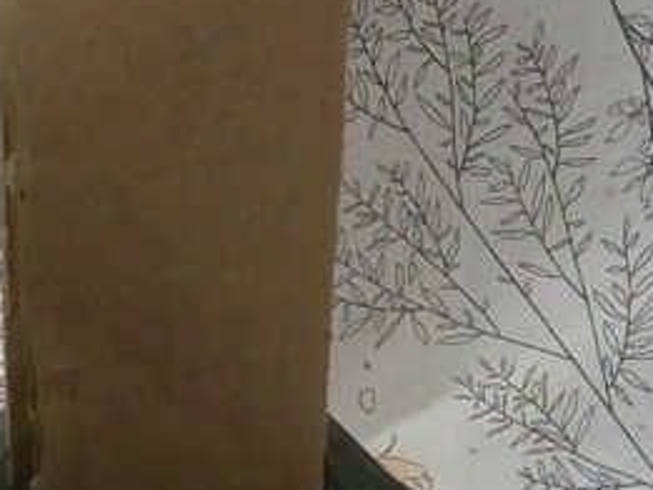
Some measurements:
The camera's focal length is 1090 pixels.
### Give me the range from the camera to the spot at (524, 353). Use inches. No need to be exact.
About 10 in

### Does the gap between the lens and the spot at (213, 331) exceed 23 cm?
No

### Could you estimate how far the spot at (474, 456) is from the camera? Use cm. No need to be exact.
About 25 cm

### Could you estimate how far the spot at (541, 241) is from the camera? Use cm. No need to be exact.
About 23 cm

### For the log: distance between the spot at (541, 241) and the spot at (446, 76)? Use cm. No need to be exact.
About 4 cm

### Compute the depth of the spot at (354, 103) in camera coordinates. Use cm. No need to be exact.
About 22 cm

